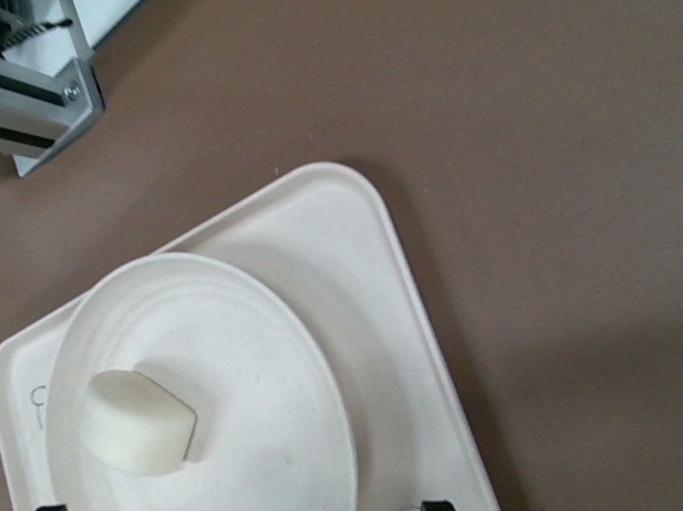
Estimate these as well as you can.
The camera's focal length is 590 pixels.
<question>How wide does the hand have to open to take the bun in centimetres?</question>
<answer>5.3 centimeters</answer>
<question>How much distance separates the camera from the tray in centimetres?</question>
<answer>25.5 centimeters</answer>
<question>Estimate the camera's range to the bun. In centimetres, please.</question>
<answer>27.5 centimeters</answer>
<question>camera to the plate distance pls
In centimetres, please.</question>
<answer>28.6 centimeters</answer>
